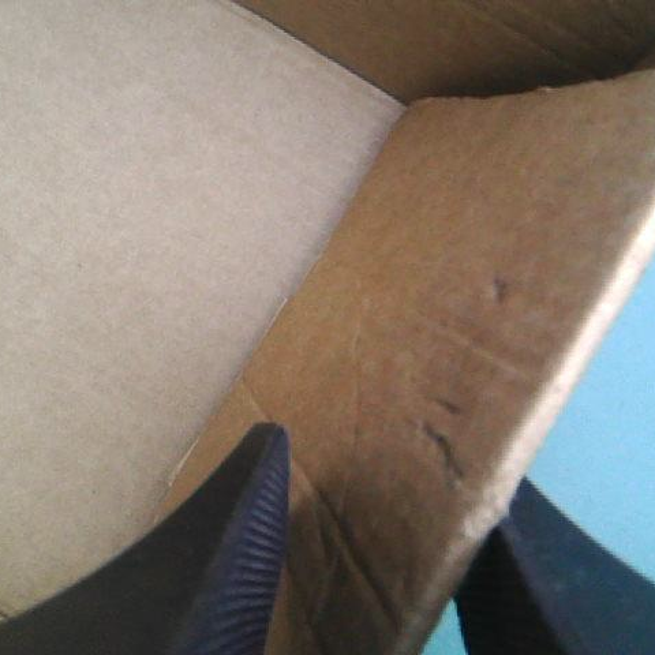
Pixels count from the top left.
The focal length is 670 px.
Q1. For pointing straight at the box at pixel (498, 273), is the needed shift up or down in the camera frame? Tell me briefly.
A1. Up, in the image.

Q2. Need the left-right offset of the box at pixel (498, 273) wrt the fingertips. Tell me briefly.
A2. Close to 2.0 cm right.

